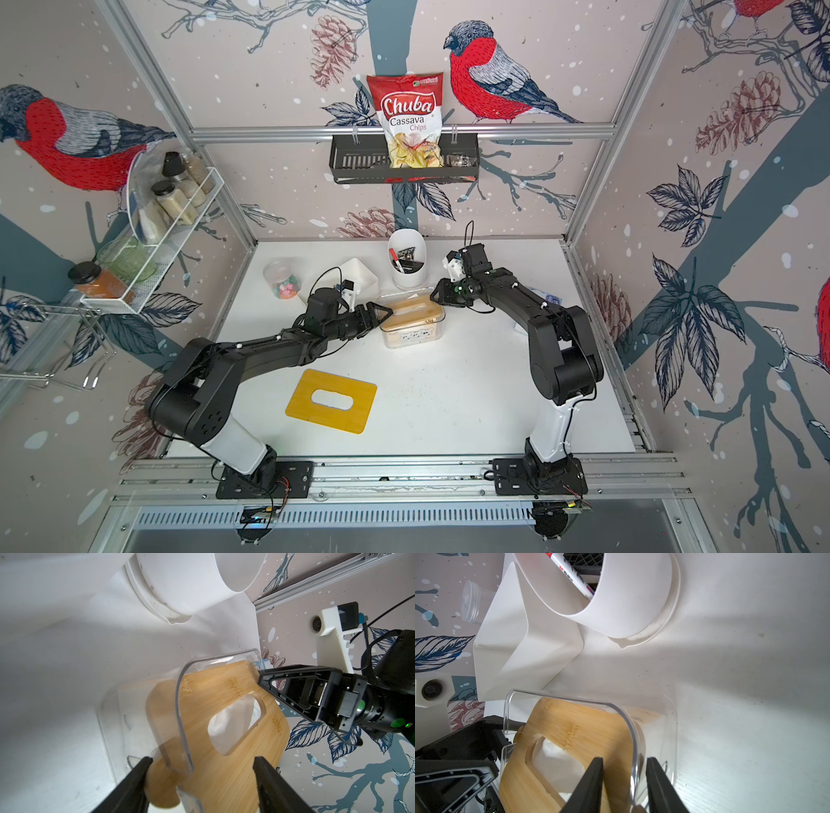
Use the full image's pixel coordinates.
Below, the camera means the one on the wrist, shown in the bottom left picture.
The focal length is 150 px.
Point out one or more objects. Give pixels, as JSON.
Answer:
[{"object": "bamboo lid", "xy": [224, 733]}, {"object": "tissue paper", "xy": [229, 721]}]

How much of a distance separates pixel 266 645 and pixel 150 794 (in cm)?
75.4

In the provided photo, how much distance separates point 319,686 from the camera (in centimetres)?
17.9

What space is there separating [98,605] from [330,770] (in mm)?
841

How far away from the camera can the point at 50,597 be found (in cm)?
7.5

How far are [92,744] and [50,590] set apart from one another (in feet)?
0.366

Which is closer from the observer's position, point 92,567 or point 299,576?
point 92,567

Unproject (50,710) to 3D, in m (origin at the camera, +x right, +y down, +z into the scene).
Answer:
(-0.116, 0.021, 0.108)

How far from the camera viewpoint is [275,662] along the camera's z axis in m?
0.695

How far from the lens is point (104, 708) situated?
0.137 m

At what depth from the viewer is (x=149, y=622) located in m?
0.188

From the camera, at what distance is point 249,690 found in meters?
0.179

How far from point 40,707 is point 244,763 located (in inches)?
6.29

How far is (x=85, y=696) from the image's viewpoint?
4.99 inches

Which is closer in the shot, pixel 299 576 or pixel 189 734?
pixel 189 734

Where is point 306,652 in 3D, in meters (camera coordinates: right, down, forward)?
(0.433, -0.110, 0.622)

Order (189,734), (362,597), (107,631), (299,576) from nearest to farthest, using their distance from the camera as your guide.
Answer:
(189,734) < (107,631) < (362,597) < (299,576)

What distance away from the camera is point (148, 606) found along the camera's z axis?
0.603ft
